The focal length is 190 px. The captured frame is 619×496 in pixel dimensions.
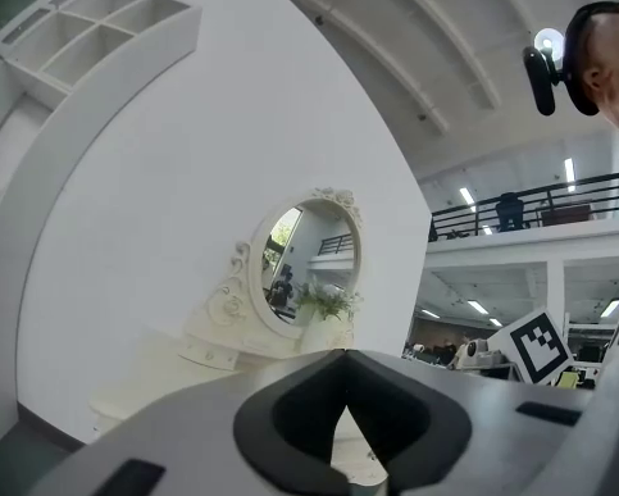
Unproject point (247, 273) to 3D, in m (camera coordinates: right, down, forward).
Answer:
(-0.225, 0.092, 0.702)

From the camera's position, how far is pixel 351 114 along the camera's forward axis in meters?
1.048

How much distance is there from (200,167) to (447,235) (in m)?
3.825

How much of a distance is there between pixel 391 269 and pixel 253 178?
0.861m

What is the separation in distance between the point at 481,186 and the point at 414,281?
193.17 inches

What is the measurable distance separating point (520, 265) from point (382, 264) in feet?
8.295

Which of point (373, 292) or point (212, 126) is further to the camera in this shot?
point (373, 292)

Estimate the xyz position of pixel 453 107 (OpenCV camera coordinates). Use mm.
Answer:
(3011, -3220, 3018)

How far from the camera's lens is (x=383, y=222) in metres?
1.063

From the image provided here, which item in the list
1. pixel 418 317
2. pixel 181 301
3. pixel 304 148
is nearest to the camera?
pixel 181 301

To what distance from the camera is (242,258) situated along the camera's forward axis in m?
0.702

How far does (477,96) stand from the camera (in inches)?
100.27

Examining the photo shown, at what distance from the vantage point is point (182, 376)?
19.46 inches

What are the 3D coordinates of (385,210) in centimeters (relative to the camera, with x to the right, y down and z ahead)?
(44.3, -22.6, 108.0)

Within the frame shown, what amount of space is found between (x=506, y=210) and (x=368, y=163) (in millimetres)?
2974

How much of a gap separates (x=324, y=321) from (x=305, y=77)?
50.63 inches

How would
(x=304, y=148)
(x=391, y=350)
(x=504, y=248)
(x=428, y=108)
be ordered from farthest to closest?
(x=428, y=108), (x=504, y=248), (x=391, y=350), (x=304, y=148)

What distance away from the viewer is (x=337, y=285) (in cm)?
90.7

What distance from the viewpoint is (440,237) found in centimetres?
323.2

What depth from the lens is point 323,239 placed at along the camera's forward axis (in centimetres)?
89.5

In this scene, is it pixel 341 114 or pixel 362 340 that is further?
pixel 341 114

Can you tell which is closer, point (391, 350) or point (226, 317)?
point (226, 317)

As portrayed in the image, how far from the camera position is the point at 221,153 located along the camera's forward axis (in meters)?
0.728
